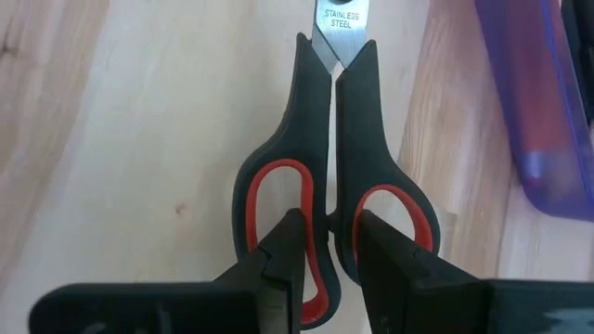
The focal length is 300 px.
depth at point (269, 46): 13 cm
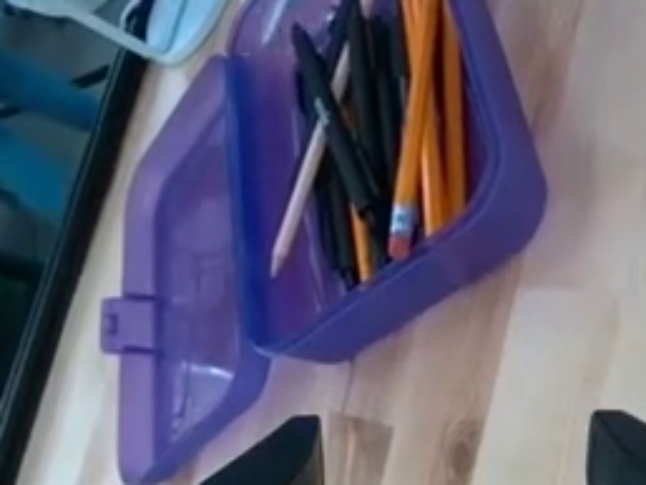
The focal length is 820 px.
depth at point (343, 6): 42 cm
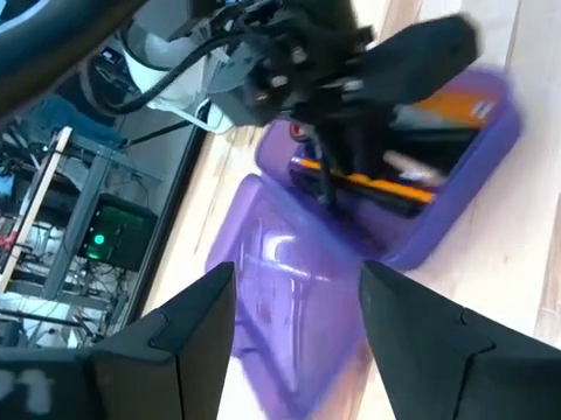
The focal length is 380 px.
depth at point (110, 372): 4 cm
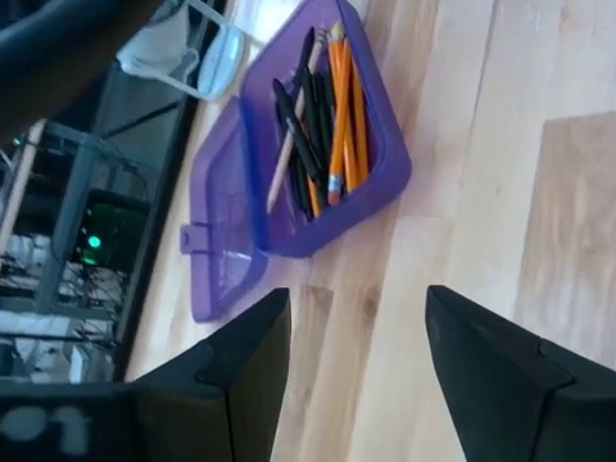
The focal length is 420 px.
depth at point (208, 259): 47 cm
